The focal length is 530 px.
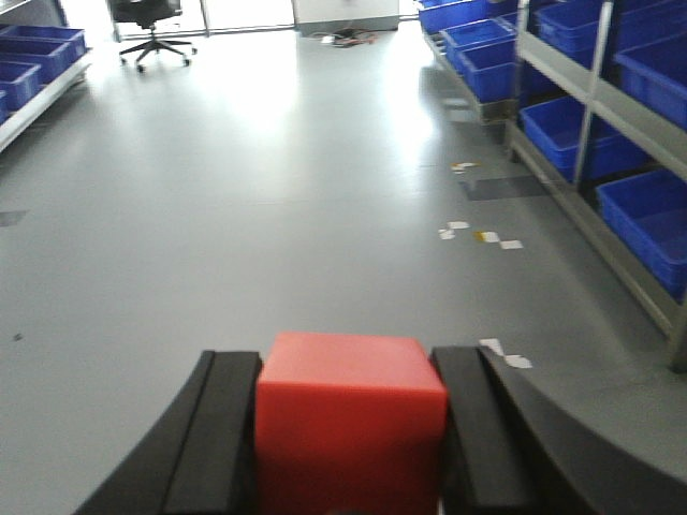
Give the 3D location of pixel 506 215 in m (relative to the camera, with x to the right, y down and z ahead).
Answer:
(0.621, -0.092, 2.042)

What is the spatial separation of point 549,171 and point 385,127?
107.3cm

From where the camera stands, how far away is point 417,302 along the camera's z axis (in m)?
1.652

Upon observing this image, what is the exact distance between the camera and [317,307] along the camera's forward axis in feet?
5.454

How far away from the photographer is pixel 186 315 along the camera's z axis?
1.667m

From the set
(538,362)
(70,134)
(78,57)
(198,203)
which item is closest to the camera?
(538,362)

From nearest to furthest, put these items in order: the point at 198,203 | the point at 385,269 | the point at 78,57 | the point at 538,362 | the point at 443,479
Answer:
the point at 443,479, the point at 538,362, the point at 385,269, the point at 198,203, the point at 78,57

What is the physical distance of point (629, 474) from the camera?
71 millimetres

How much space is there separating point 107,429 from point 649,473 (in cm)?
147.6

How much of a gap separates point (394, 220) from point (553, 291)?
2.142ft

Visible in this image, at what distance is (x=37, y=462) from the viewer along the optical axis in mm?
1262

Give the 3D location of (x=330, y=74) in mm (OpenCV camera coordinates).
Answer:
(-99, -1148, 3701)

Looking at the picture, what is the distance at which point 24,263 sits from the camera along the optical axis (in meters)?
1.959

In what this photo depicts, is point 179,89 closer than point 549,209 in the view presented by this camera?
No

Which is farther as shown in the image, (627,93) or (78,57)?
(78,57)

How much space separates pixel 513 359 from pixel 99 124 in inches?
107.02

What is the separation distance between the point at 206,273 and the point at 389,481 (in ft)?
5.968

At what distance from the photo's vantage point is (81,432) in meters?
1.326

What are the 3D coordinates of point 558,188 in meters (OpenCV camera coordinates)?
(0.773, -0.183, 1.923)

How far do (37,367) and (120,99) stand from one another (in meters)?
2.424

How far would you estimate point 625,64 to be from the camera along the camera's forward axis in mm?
1399

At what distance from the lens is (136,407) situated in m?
1.382

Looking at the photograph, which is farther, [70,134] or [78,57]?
[78,57]
